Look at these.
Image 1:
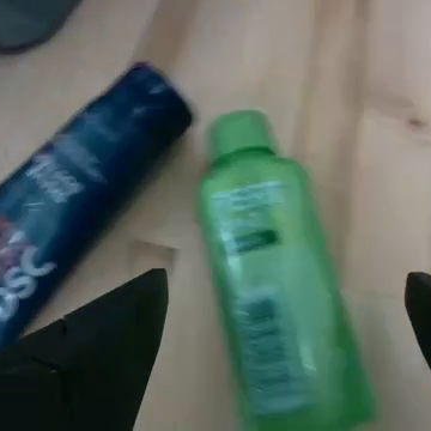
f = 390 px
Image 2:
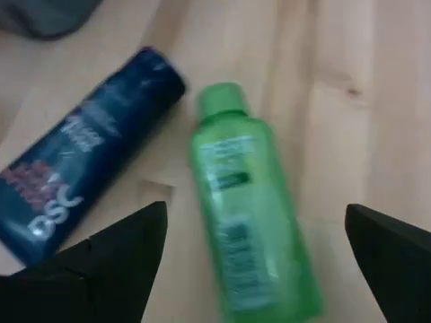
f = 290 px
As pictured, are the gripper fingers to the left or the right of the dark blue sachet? right
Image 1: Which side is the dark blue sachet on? left
